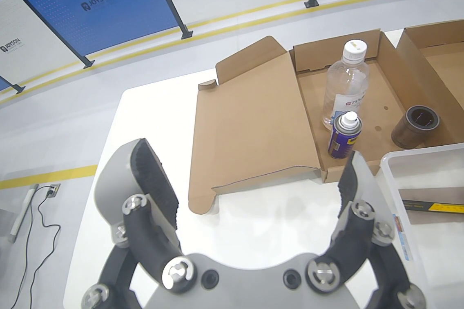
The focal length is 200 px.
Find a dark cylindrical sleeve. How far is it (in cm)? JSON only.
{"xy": [414, 128], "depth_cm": 31.1}
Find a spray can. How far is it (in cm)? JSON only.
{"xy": [344, 138], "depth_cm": 31.6}
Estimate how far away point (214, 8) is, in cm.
216.0
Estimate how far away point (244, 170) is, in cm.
37.8
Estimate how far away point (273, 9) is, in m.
2.168
